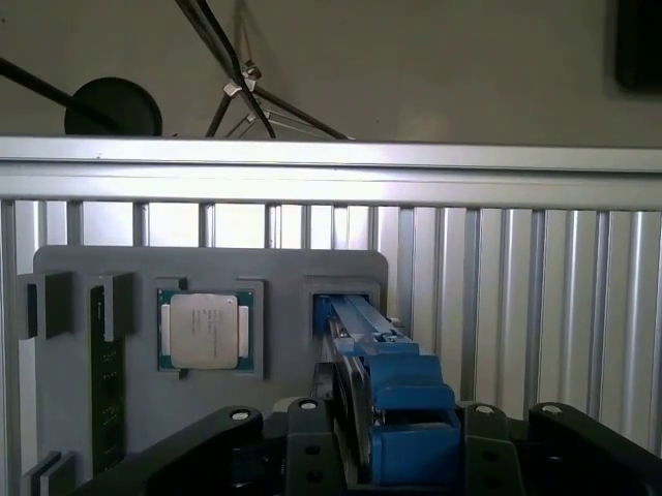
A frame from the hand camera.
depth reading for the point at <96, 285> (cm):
21.7
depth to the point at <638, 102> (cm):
109.6
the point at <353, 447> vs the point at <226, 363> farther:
point at <226, 363>
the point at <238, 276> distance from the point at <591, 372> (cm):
22.6
